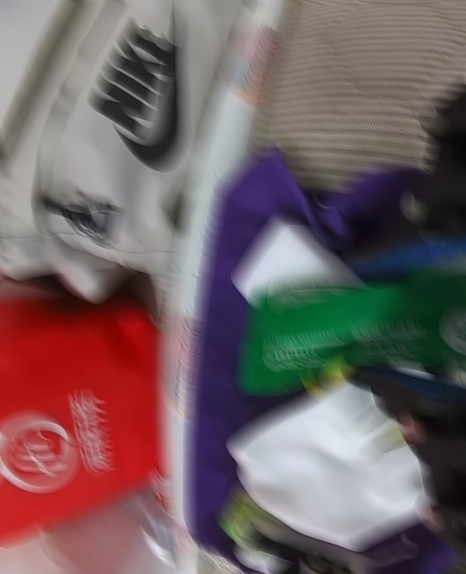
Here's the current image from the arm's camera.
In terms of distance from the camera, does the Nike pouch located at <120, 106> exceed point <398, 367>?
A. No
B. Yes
B. Yes
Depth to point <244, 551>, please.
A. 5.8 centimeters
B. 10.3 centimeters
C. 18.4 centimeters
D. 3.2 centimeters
C. 18.4 centimeters
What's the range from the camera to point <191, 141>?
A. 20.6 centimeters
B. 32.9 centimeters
A. 20.6 centimeters
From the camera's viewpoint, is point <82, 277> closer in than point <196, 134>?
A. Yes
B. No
B. No
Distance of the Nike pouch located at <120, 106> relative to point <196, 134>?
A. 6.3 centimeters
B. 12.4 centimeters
A. 6.3 centimeters
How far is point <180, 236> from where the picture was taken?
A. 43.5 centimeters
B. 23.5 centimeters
B. 23.5 centimeters
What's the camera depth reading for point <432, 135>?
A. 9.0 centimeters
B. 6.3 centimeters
B. 6.3 centimeters
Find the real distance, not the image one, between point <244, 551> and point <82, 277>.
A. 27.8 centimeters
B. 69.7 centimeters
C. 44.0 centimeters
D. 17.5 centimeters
A. 27.8 centimeters
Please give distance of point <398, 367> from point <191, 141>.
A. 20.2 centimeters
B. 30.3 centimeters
A. 20.2 centimeters
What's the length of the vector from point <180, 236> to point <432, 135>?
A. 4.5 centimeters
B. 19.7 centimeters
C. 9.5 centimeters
B. 19.7 centimeters
